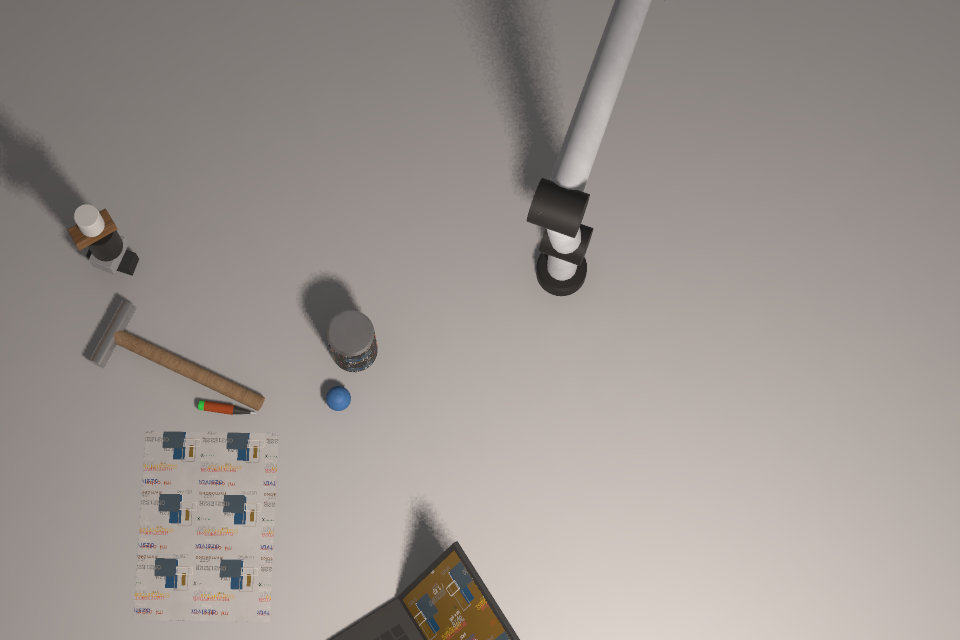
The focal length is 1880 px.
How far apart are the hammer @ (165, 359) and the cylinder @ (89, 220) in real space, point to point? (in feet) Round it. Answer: About 1 foot.
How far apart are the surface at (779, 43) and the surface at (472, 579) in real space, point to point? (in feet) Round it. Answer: About 4 feet.
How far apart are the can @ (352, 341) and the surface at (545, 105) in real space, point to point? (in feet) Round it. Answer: About 2 feet.
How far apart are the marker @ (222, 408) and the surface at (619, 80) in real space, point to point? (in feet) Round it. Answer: About 3 feet.
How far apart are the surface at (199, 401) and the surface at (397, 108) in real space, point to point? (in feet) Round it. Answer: About 2 feet.
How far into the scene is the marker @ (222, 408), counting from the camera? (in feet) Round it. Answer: About 10 feet.
